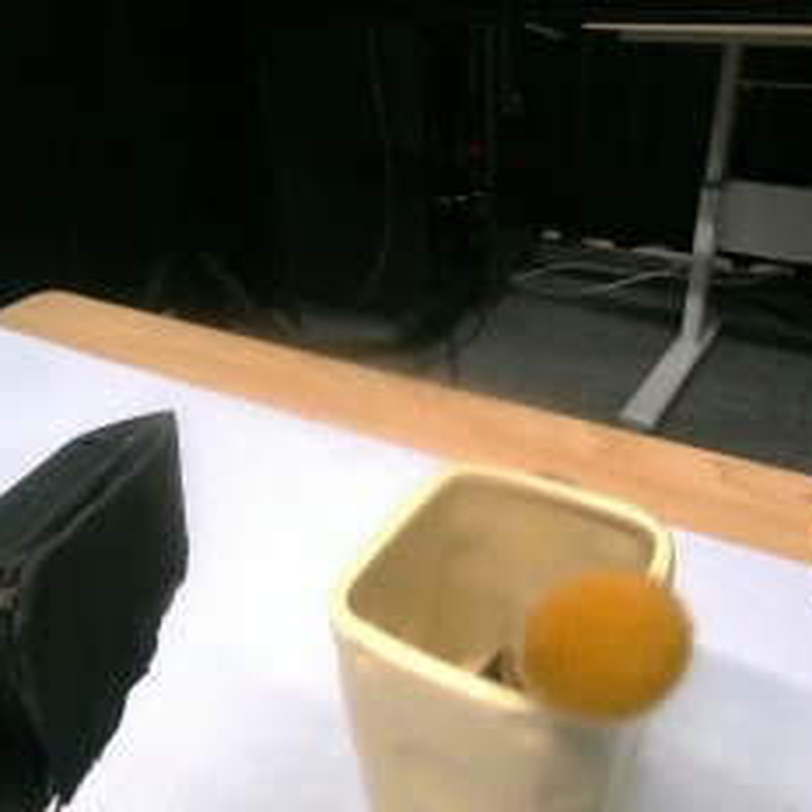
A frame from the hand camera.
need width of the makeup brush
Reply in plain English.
The makeup brush measures 3.0 cm across.
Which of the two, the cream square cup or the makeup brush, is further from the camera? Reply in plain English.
For the cream square cup versus the makeup brush, the deeper object is the cream square cup.
